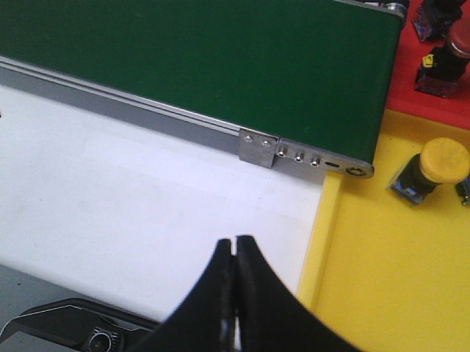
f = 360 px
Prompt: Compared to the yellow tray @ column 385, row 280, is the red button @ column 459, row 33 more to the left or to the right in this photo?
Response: Right

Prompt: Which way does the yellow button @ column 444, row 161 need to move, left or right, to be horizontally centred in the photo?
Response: Left

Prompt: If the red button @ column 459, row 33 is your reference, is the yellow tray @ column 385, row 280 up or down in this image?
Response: Down

